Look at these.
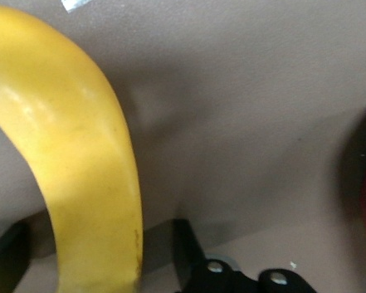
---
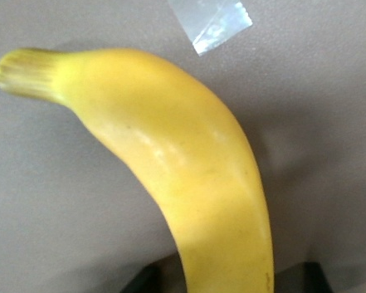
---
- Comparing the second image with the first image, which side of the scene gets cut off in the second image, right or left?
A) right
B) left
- A) right
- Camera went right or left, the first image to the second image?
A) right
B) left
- B) left
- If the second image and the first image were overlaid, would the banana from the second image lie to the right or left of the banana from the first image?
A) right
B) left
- A) right
